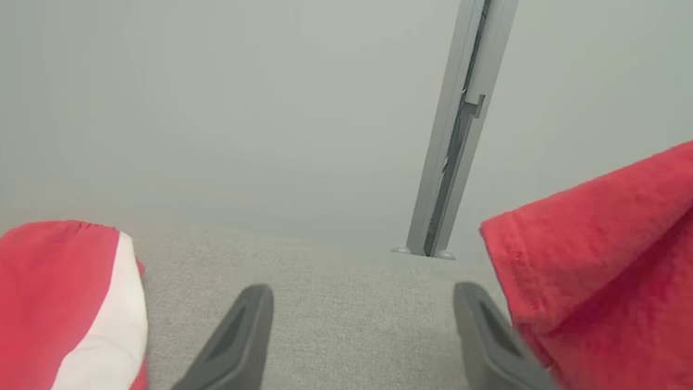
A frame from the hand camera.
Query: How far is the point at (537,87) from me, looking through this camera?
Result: About 0.678 m.
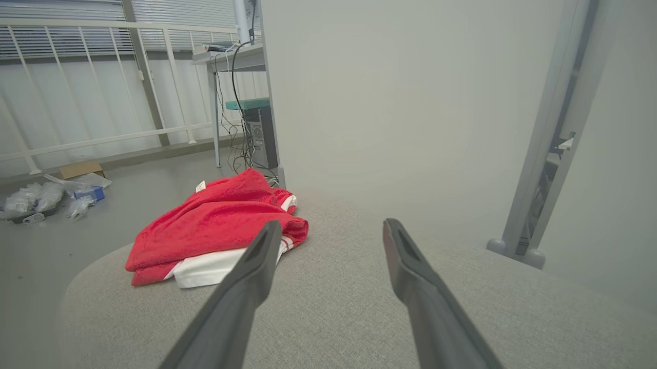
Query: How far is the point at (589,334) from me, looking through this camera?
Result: About 0.225 m.
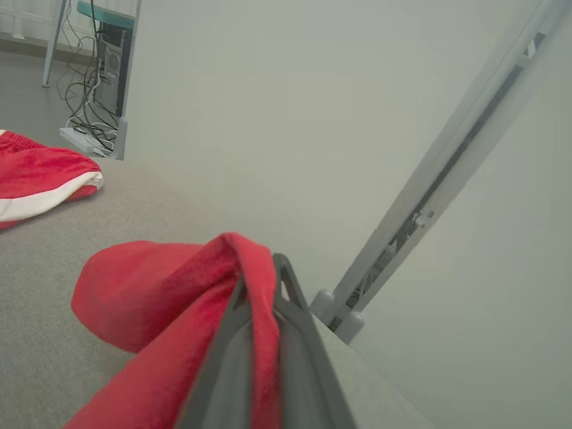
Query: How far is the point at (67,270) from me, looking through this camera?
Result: About 0.262 m.
